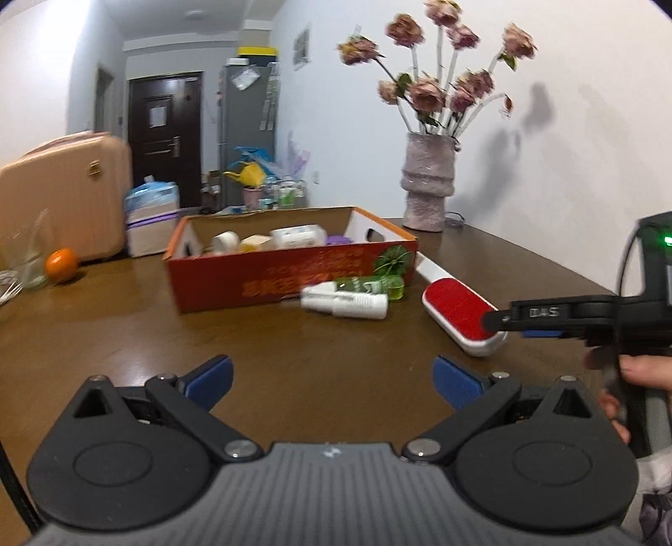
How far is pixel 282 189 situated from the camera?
2052 mm

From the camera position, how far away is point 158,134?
144.87 inches

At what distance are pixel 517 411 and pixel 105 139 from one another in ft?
2.12

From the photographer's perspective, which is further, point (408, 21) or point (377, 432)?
point (408, 21)

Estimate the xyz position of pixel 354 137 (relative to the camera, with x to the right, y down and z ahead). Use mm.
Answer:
(100, -713, 1457)

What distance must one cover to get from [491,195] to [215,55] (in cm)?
460.5

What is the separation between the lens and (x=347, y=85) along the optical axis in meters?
1.43

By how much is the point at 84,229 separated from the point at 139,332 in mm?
314

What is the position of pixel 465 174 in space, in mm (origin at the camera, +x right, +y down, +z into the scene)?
(394, -319, 852)

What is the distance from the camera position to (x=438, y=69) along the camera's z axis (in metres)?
0.84

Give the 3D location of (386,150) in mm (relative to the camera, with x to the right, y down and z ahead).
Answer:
(219, -547, 1235)

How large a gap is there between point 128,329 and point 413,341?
1.078 ft

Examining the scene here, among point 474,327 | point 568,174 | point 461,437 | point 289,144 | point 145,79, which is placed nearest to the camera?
point 461,437

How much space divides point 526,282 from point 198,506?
0.58m

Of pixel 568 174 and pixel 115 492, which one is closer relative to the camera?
pixel 115 492

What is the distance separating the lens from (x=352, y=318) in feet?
1.20

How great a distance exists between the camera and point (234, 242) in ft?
1.64

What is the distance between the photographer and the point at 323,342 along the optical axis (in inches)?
12.56

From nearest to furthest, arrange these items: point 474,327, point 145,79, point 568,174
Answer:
1. point 474,327
2. point 568,174
3. point 145,79

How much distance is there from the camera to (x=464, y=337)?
294 mm

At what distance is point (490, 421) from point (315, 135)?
2.12 metres

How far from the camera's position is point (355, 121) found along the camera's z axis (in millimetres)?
1424

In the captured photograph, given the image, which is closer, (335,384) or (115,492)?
(115,492)
